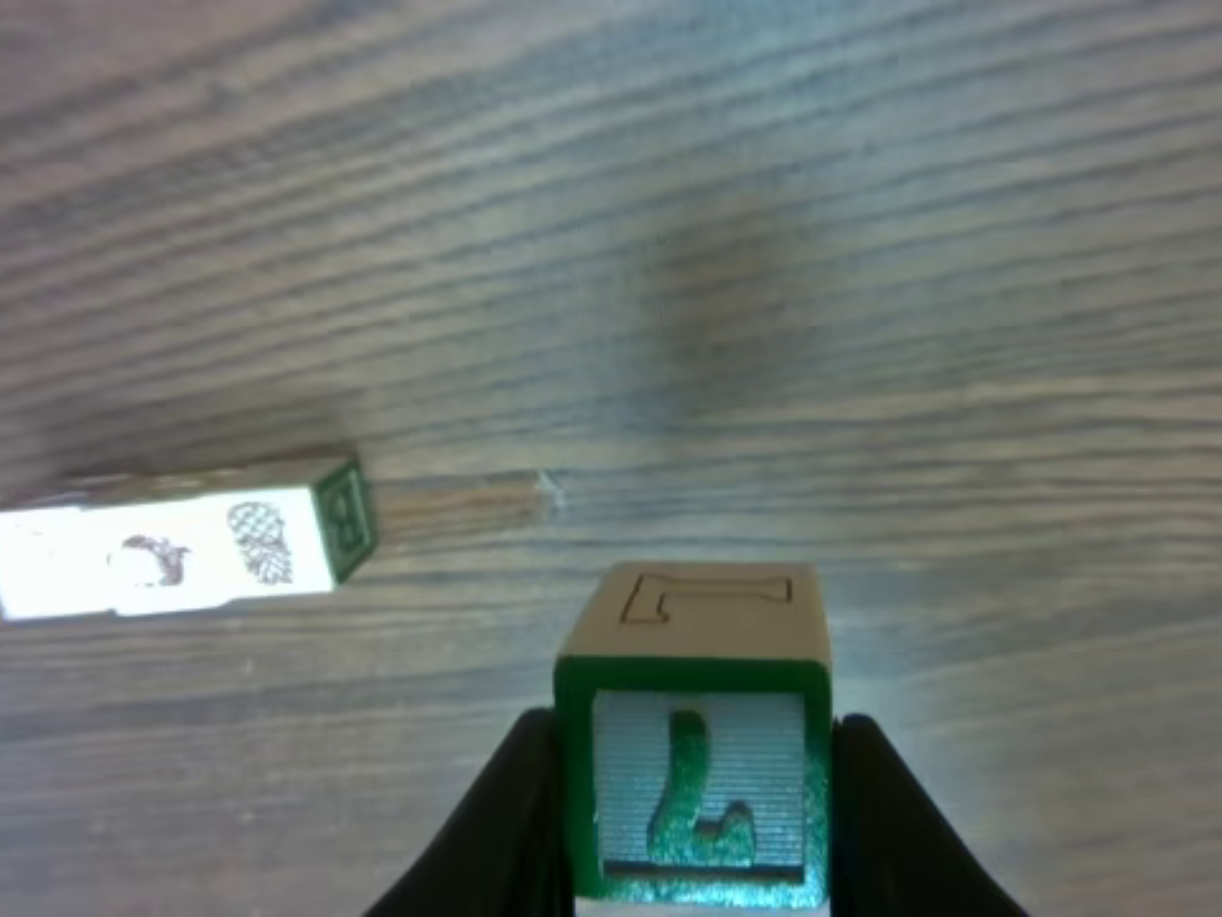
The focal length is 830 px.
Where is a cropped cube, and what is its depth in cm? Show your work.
Position in the image: (693, 671)
Edge pixels: (561, 734), (828, 734)
Size in pixels = 828 - 561 = 267 px
Real size ~ 2.6 cm
Depth = focal length * real size / size in pixels = 830 * 2.6 / 267 = 8.1 cm
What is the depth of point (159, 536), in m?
0.214
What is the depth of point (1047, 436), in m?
0.238
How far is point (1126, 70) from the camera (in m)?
0.209
